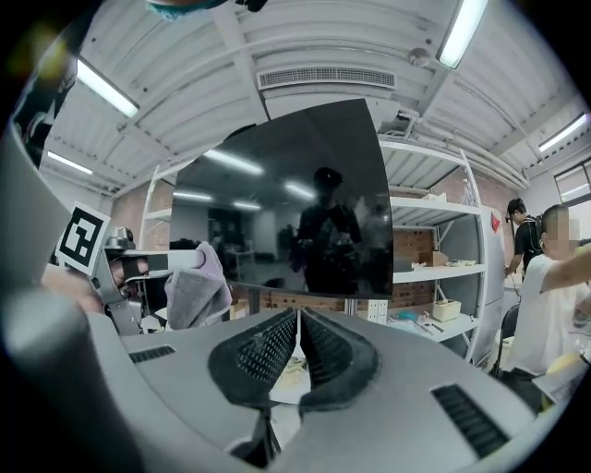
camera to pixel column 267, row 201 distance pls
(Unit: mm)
about 496 mm
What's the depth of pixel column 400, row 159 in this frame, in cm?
about 95.4 cm
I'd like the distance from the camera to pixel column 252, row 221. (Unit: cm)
about 51.6 cm
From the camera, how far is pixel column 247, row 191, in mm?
about 527 mm
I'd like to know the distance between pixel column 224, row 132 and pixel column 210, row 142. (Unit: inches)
about 14.4 in
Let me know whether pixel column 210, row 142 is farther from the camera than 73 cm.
yes
